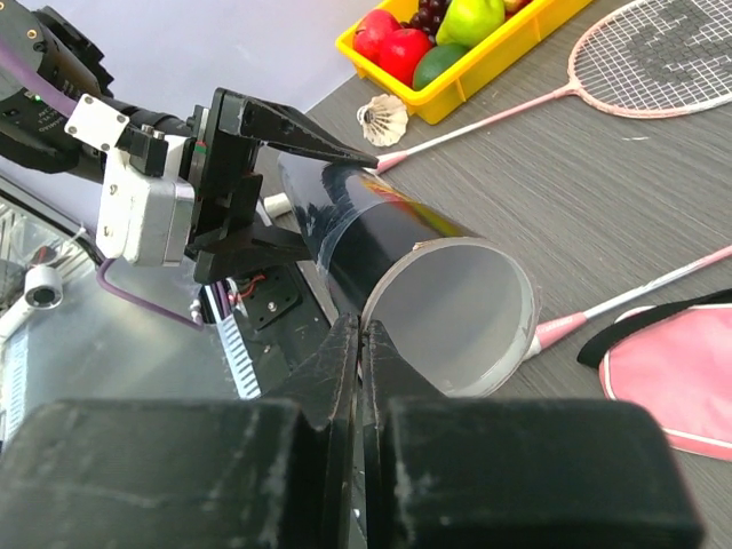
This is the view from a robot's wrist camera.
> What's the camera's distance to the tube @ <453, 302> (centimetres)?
~17.4 cm
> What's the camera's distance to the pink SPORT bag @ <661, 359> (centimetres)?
~32.7 cm
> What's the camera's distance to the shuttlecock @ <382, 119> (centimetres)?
~60.8 cm
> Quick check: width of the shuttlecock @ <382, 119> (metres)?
~0.063 m
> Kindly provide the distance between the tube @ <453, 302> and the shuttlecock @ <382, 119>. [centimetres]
~48.7 cm
